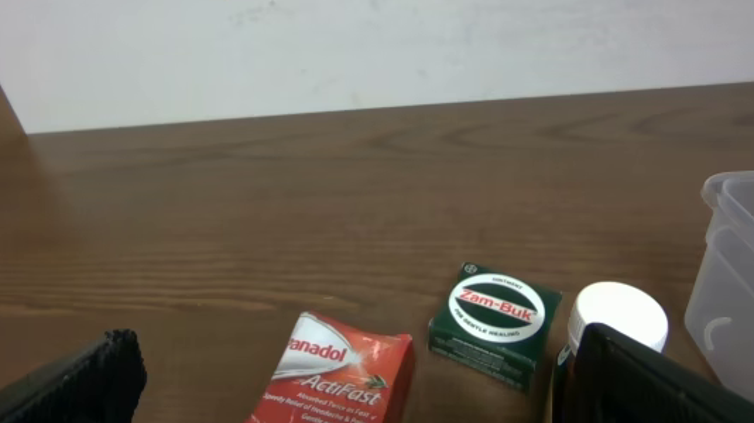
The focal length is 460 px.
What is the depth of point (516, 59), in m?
0.571
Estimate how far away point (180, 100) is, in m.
0.648
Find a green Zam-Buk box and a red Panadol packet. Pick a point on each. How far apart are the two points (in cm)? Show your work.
Green Zam-Buk box: at (490, 323), depth ~ 26.7 cm
Red Panadol packet: at (336, 391), depth ~ 22.9 cm
Gap across the image ~ 9.2 cm
Depth gap = 26.7 - 22.9 = 3.8 cm
Total distance = sqrt(gap across the image**2 + depth gap**2) = sqrt(9.2**2 + 3.8**2) = 10.0 cm
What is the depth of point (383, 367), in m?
0.240
